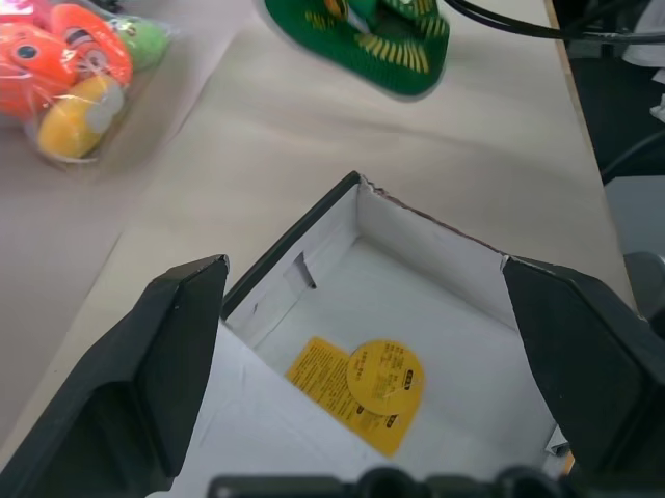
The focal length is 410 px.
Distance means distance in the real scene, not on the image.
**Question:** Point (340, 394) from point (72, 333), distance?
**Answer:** 18.3 centimeters

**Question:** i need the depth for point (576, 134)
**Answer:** 34.7 centimeters

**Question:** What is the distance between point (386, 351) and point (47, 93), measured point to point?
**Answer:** 32.3 centimeters

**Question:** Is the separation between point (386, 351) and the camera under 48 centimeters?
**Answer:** yes

